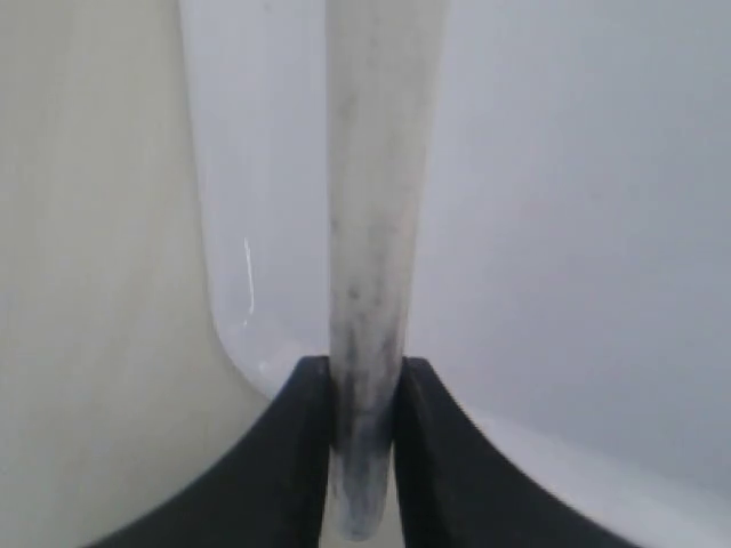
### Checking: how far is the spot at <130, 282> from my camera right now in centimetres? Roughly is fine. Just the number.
22

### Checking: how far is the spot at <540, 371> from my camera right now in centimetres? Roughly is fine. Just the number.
15

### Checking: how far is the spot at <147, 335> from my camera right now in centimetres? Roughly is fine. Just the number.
23

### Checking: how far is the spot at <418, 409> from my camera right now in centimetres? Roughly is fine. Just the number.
9

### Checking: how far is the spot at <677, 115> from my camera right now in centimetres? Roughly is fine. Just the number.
12

